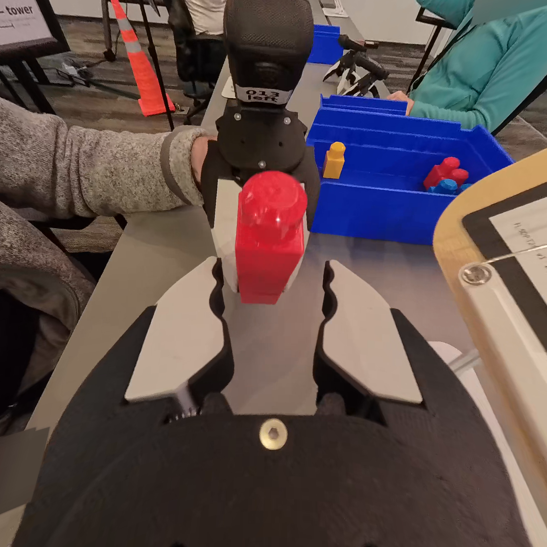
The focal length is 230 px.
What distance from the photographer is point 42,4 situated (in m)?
0.455

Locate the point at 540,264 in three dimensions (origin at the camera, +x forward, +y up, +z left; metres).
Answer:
(0.117, 0.005, -0.137)

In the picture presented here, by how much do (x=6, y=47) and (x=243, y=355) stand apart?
719 millimetres

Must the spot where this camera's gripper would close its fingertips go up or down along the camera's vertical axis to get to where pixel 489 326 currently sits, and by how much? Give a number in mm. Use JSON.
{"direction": "down", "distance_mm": 32}

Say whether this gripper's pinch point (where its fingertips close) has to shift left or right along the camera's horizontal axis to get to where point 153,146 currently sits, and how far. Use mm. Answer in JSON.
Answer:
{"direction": "left", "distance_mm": 155}

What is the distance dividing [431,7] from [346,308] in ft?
4.651

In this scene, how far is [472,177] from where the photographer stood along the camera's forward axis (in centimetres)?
39.6

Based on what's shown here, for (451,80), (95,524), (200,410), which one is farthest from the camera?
(451,80)

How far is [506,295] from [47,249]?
0.470m

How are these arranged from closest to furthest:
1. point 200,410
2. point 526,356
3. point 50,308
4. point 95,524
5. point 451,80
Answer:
point 95,524, point 200,410, point 526,356, point 50,308, point 451,80

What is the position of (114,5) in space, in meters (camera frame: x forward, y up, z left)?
(1.668, 1.947, 1.158)

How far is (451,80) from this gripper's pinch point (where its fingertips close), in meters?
1.186

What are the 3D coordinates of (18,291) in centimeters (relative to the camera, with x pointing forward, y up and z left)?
(26.8, -2.0, 29.8)

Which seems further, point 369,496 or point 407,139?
point 407,139

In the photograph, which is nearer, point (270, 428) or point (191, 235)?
point (270, 428)

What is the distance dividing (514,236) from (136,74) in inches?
109.07

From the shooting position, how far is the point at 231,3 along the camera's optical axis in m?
0.105

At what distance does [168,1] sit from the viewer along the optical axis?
1459 mm

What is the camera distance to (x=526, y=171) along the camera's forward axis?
141 millimetres

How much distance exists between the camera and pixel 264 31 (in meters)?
0.109

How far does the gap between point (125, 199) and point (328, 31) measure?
4.930ft

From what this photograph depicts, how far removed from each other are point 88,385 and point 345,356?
0.074m

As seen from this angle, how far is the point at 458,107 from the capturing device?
84.3 cm

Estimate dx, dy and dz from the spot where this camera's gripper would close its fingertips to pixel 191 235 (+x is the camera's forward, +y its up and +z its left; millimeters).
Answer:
(210, 52, 126)

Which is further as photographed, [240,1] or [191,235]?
[191,235]

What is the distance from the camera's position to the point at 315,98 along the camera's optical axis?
0.930m

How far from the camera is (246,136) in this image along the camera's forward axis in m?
0.185
